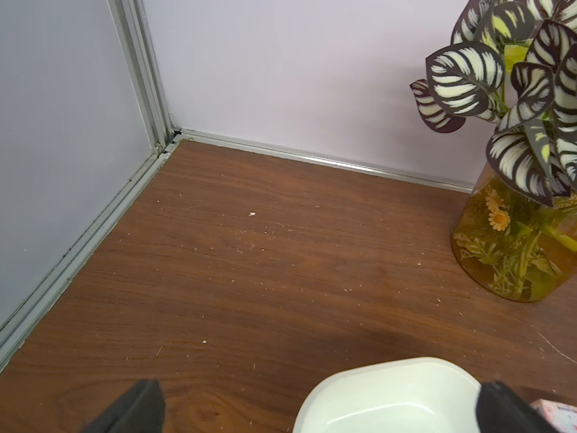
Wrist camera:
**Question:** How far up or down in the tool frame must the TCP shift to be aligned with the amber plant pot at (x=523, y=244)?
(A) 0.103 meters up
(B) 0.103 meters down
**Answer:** B

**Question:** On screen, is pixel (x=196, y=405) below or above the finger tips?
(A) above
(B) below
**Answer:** B

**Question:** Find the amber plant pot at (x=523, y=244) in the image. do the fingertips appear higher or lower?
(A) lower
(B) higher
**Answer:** A

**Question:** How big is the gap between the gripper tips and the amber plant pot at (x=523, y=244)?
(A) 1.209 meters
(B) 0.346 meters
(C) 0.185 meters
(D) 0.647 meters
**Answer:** B

